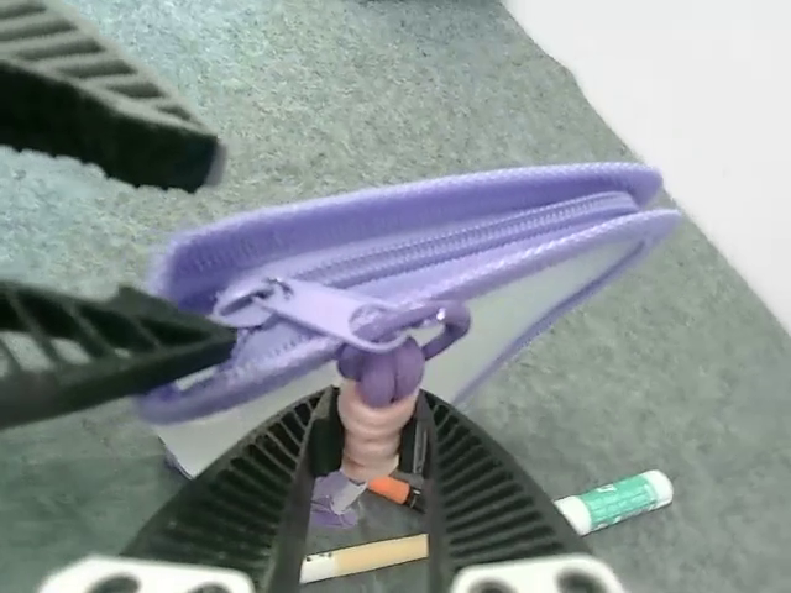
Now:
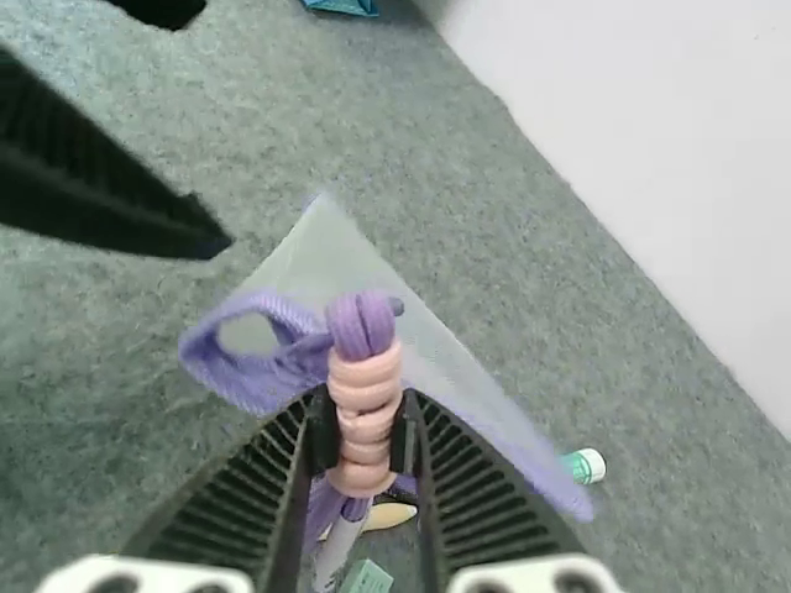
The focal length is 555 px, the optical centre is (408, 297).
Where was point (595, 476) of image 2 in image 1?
[661, 501]
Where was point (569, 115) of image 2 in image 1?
[645, 88]
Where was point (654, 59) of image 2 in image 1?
[743, 25]
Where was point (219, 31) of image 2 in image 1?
[266, 29]
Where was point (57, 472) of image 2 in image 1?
[121, 508]
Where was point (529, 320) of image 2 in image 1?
[594, 325]
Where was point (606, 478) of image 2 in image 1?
[673, 499]
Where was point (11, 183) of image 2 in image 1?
moved
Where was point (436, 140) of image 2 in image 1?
[495, 127]
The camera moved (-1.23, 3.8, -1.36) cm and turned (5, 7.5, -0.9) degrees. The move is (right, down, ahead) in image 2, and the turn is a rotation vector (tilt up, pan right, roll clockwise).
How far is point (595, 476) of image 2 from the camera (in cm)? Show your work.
In image 1: (661, 501)
Lens distortion: small
With the camera's turn undone = (661, 501) rotated by (-5, -7.5, 0.9) degrees = (582, 550)
Parallax in y = 550 − 476 = 74 px
Pixels from centre = 550 − 297 = 253 px
Depth = (focal length × move down − pixels from centre × move ahead) ÷ parallax = (555 × 3.8 − 253 × (-1.36)) ÷ 74 = (2109 − (-344.08)) ÷ 74 = 2453.08 ÷ 74 = 33.1 cm
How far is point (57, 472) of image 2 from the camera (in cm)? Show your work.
In image 1: (121, 508)
Lens distortion: small
With the camera's turn undone = (121, 508) rotated by (-5, -7.5, 0.9) degrees = (3, 581)
Parallax in y = 581 − 472 = 109 px
Pixels from centre = 581 − 297 = 284 px
Depth = (focal length × move down − pixels from centre × move ahead) ÷ parallax = (555 × 3.8 − 284 × (-1.36)) ÷ 109 = (2109 − (-386.24)) ÷ 109 = 2495.24 ÷ 109 = 22.9 cm
